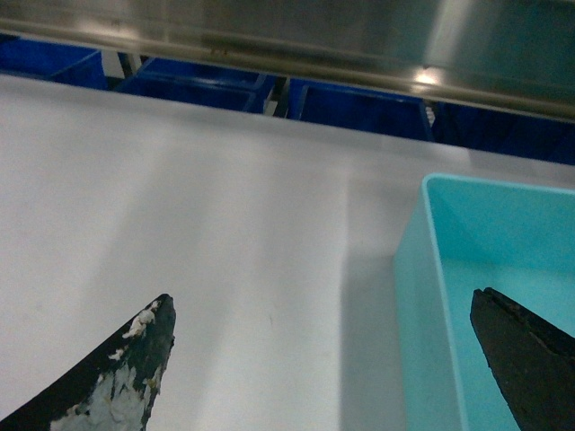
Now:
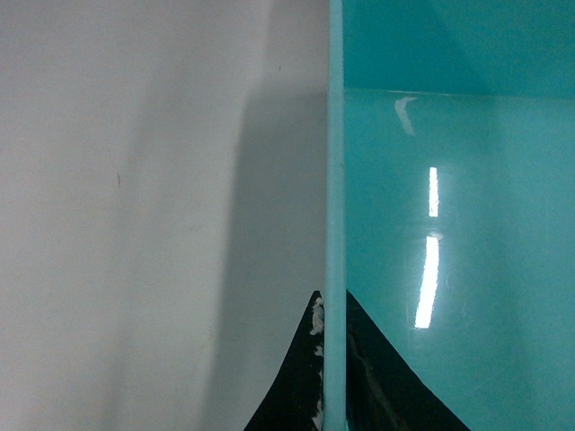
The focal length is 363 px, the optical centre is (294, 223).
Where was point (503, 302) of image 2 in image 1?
hidden
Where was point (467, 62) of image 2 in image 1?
[481, 246]
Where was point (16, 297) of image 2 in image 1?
[216, 401]
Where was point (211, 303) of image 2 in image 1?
[342, 403]
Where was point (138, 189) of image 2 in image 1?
[282, 324]
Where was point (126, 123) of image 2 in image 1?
[266, 276]
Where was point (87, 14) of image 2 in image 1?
[227, 198]
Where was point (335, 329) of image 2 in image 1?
moved
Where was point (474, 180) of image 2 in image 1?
hidden
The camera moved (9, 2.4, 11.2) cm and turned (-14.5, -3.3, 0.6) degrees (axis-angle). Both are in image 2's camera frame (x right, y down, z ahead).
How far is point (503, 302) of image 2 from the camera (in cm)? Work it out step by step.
Same point in image 1: hidden, so can't triangulate
Estimated depth ~ 16.7 cm
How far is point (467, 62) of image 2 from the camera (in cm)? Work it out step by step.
Same point in image 1: (481, 246)
Lens distortion: small
Corrected for the turn = (481, 246) rotated by (14.5, 3.3, -0.6) degrees = (512, 150)
Parallax in y = 150 - 62 = 88 px
Pixels from centre = 150 - 223 = -73 px
Depth = (focal length * move down - pixels from centre * move ahead) / parallax = (363 * 2.4 - (-73) * 11.2) / 88 = (871.2 - (-817.6)) / 88 = 1688.8 / 88 = 19.2 cm
